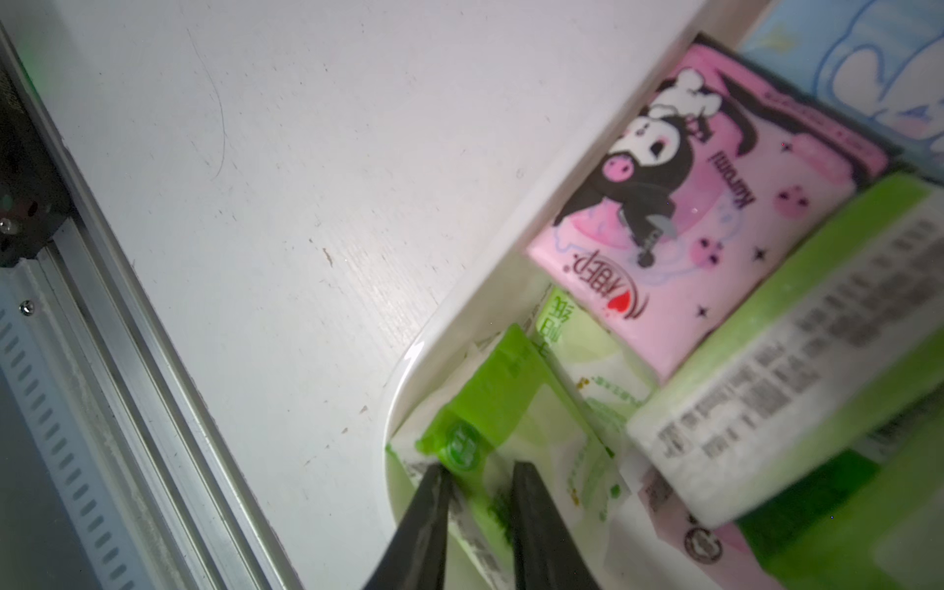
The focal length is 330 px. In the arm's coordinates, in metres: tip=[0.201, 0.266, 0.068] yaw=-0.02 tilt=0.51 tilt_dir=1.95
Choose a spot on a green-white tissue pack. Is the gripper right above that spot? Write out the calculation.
Green-white tissue pack: at (511, 409)
Spot straight below the gripper: (474, 481)
Offset right in the picture ~ 0.010 m
Offset up in the picture ~ 0.018 m
Picture right, in the arm's axes = (cos(yaw), sin(yaw)) = (cos(-0.02), sin(-0.02)) = (1.000, -0.020)
Picture up, in the arm's axes = (-sin(yaw), cos(yaw)) = (0.020, 1.000)
Move = offset right * picture right + offset up * picture up = 0.010 * (1.000, -0.020) + 0.018 * (0.020, 1.000) = (0.010, 0.018) m
New position = tip + move = (0.201, 0.266) + (0.010, 0.018) = (0.211, 0.284) m
Distance to move = sqrt(0.010**2 + 0.018**2) = 0.021 m
Lined up (within 0.02 m)? 0.021 >= 0.02, so no
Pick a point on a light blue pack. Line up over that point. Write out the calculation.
Light blue pack: at (842, 66)
Spot straight below the gripper: (474, 481)
Offset right in the picture ~ 0.088 m
Offset up in the picture ~ 0.101 m
Picture right, in the arm's axes = (cos(yaw), sin(yaw)) = (cos(-0.02), sin(-0.02)) = (1.000, -0.020)
Picture up, in the arm's axes = (-sin(yaw), cos(yaw)) = (0.020, 1.000)
Move = offset right * picture right + offset up * picture up = 0.088 * (1.000, -0.020) + 0.101 * (0.020, 1.000) = (0.090, 0.099) m
New position = tip + move = (0.201, 0.266) + (0.090, 0.099) = (0.291, 0.365) m
Distance to move = sqrt(0.090**2 + 0.099**2) = 0.134 m
Lined up before the move (within 0.02 m)? 0.134 >= 0.02, so no
